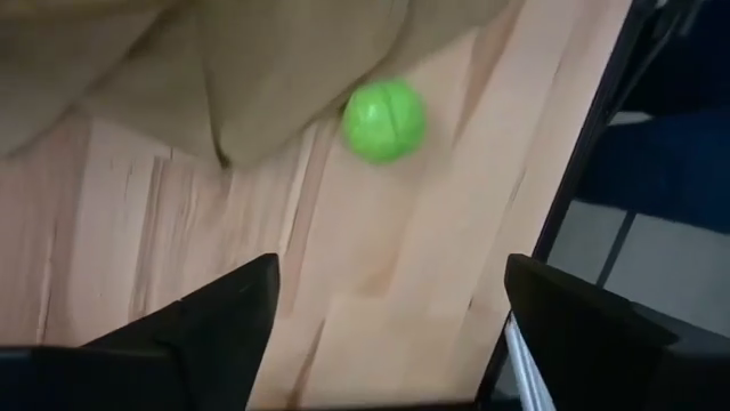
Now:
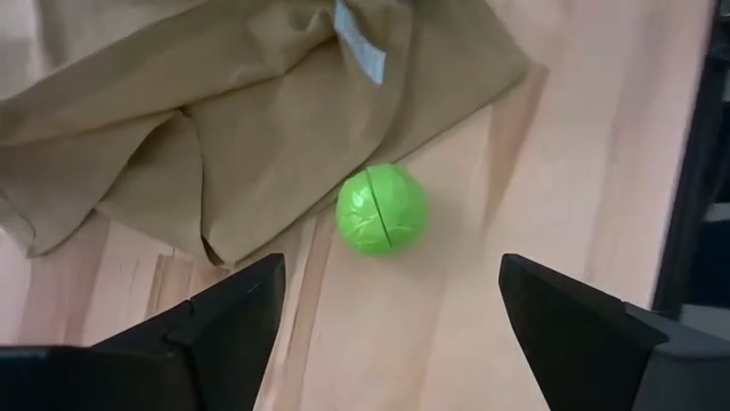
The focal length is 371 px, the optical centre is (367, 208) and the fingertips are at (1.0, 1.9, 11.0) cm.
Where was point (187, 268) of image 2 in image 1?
[189, 172]
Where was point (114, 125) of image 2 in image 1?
[116, 7]
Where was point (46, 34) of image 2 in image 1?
out of view
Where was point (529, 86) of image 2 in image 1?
[506, 17]
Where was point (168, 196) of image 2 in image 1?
[169, 94]
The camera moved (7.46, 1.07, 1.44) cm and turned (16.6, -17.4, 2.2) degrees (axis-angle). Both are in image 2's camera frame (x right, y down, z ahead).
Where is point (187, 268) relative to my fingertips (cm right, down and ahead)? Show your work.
In image 1: (189, 172)
Lens distortion: small
With the camera's turn undone = (189, 172) rotated by (-16.6, 17.4, -2.2) degrees = (313, 284)
Disparity in x = 313 - 187 = 126 px
Pixels from centre = 313 - 367 = -54 px
Depth = (focal length * move right - pixels from centre * move ahead) / disparity = (371 * 7.46 - (-54) * 1.44) / 126 = (2767.66 - (-77.76)) / 126 = 2845.42 / 126 = 22.6 cm
Right of the camera = (x - centre x) * depth / focal length = (187 - 367) * 22.6 / 371 = -11.0 cm
Down from the camera = (y - centre y) * depth / focal length = (268 - 208) * 22.6 / 371 = 3.7 cm
Offset = (right, down, depth) - fingertips = (-11.0, 3.7, 22.6) - (1.0, 1.9, 11.0) = (-12.0, 1.8, 11.6) cm
Would the fingertips close on that exact spot? no
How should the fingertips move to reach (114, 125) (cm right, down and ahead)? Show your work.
In image 1: (116, 7)
Lens distortion: small
With the camera's turn undone = (116, 7) rotated by (-16.6, 17.4, -2.2) degrees = (267, 153)
Disparity in x = 267 - 114 = 153 px
Pixels from centre = 267 - 367 = -100 px
Depth = (focal length * move right - pixels from centre * move ahead) / disparity = (371 * 7.46 - (-100) * 1.44) / 153 = (2767.66 - (-144)) / 153 = 2911.66 / 153 = 19.0 cm
Right of the camera ≈ -13.1 cm
Down from the camera ≈ -4.3 cm
Offset = (right, down, depth) - fingertips = (-13.1, -4.3, 19.0) - (1.0, 1.9, 11.0) = (-14.1, -6.2, 8.0) cm
Would the fingertips close on that exact spot? no
